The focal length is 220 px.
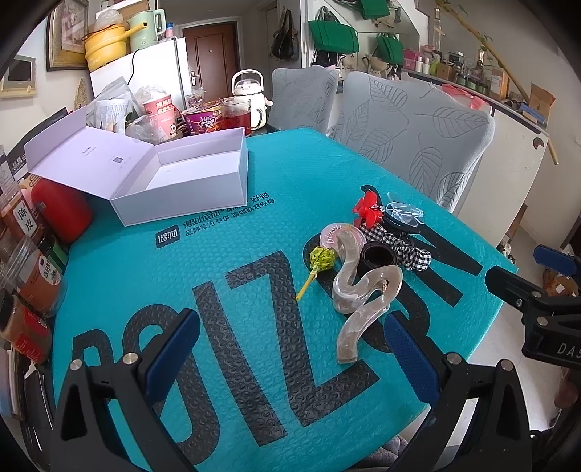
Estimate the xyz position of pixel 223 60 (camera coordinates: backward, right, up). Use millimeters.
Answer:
(-2689, -1121, 3153)

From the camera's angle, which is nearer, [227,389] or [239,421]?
[239,421]

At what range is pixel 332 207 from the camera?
1.020 ft

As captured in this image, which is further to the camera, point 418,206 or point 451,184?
point 451,184

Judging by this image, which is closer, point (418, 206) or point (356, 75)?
point (418, 206)

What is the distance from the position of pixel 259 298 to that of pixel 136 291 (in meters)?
0.155

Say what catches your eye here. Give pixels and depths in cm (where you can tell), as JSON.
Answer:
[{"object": "teal mat", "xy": [225, 225], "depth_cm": 29.2}, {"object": "kettle", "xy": [251, 97], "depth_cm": 53.0}, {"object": "pink round compact", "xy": [333, 231]}, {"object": "red mini fan", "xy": [369, 210], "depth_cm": 25.6}, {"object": "red canister", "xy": [61, 210]}, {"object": "green-wrapped lollipop", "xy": [321, 259], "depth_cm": 21.9}]

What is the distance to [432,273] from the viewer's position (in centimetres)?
22.0

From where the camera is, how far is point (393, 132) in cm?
47.0

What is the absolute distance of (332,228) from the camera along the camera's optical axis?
0.861 feet

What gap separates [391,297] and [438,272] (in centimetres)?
10.5

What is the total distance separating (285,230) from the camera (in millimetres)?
279

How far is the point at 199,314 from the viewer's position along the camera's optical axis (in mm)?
202

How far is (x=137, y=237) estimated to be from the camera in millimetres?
285

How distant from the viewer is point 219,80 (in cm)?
292.1

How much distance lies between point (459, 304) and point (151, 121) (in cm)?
68.0

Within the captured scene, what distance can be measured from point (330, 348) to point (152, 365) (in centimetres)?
15.1

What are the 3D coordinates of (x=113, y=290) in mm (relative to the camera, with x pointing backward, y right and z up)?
(-218, -227, -58)
